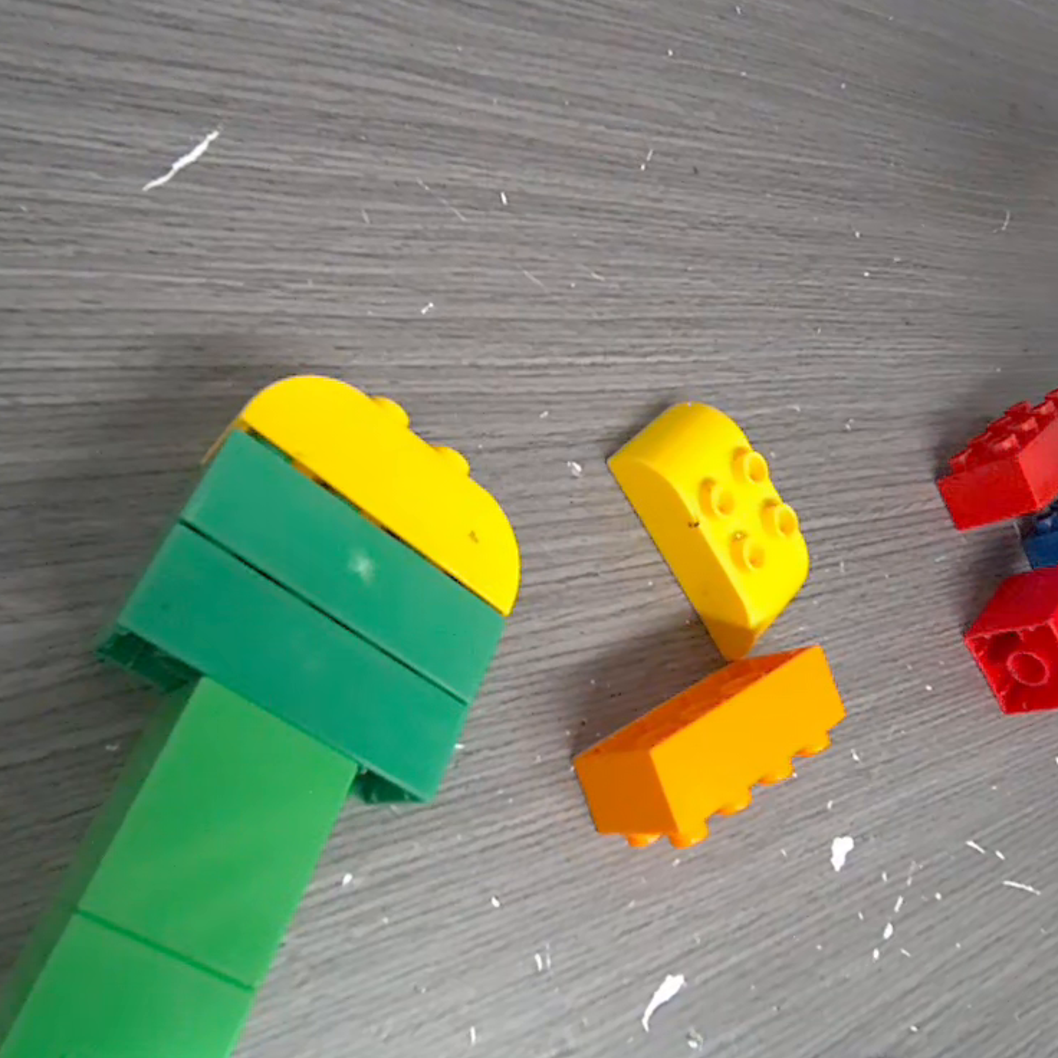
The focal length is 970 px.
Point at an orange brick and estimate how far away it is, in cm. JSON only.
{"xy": [674, 772], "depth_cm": 21.2}
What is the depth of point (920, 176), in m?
0.378
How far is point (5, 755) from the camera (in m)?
0.170
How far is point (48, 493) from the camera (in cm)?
18.2
